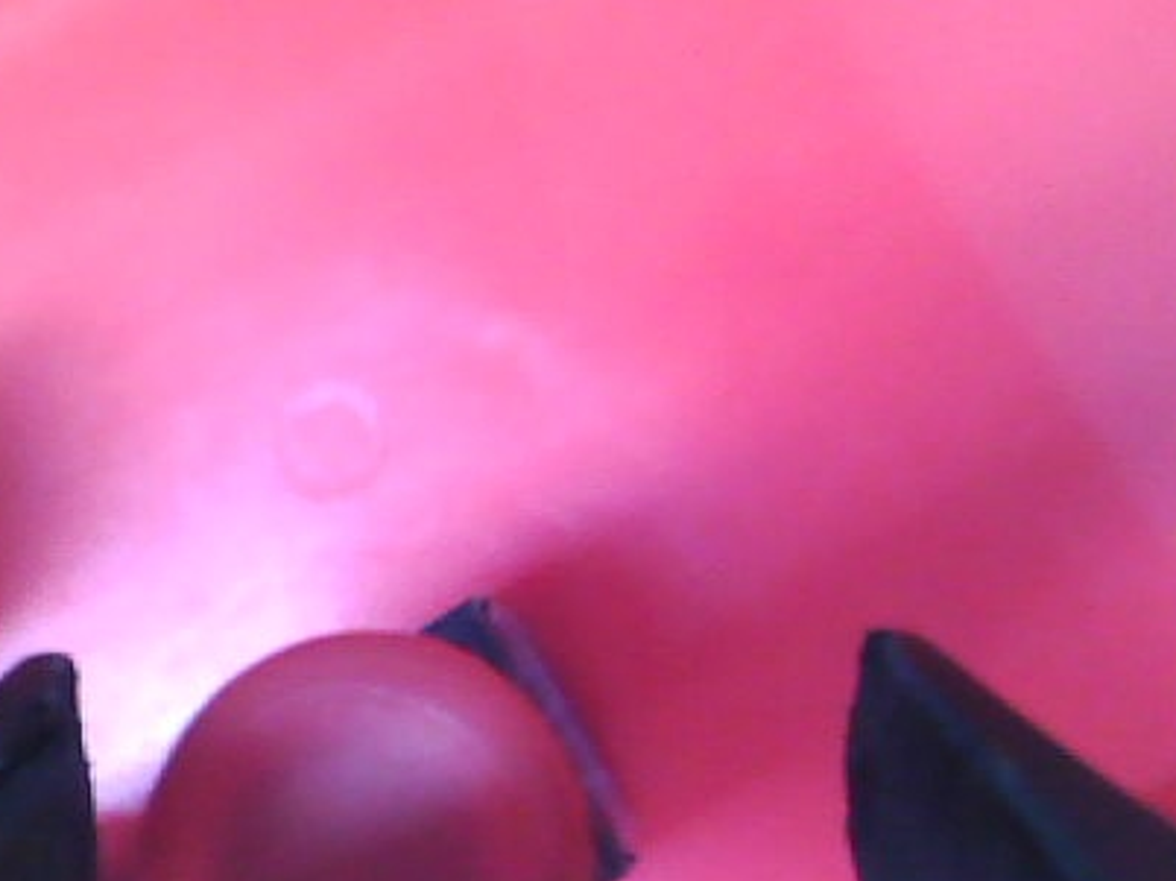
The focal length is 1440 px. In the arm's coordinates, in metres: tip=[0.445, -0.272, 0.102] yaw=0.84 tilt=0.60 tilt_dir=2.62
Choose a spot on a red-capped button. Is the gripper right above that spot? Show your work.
Red-capped button: pixel (367, 856)
Where the gripper would land: (499, 757)
Gap right in the image ≈ -0.011 m
Gap up in the image ≈ -0.007 m
Image right, in the arm's axes = (cos(yaw), sin(yaw)) = (cos(0.84), sin(0.84)) = (0.667, 0.745)
Image up, in the arm's axes = (-sin(yaw), cos(yaw)) = (-0.745, 0.667)
Move = gap right × image right + gap up × image up = -0.011 × (0.667, 0.745) + (-0.007) × (-0.745, 0.667) = (-0.002, -0.013) m
New position = tip + move = (0.445, -0.272) + (-0.002, -0.013) = (0.443, -0.285) m
Distance to move = √((-0.002)² + (-0.013)²) = 0.013 m
Lined up (within 0.02 m)? 0.013 < 0.02, so yes
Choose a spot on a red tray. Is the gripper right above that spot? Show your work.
Red tray: pixel (764, 136)
Where the gripper would land: (499, 757)
Gap right in the image ≈ 0.029 m
Gap up in the image ≈ 0.080 m
Image right, in the arm's axes = (cos(yaw), sin(yaw)) = (cos(0.84), sin(0.84)) = (0.667, 0.745)
Image up, in the arm's axes = (-sin(yaw), cos(yaw)) = (-0.745, 0.667)
Move = gap right × image right + gap up × image up = 0.029 × (0.667, 0.745) + 0.080 × (-0.745, 0.667) = (-0.040, 0.075) m
New position = tip + move = (0.445, -0.272) + (-0.040, 0.075) = (0.405, -0.197) m
Distance to move = √((-0.040)² + 0.075²) = 0.085 m
Lined up (within 0.02 m)? 0.085 ≥ 0.02, so no
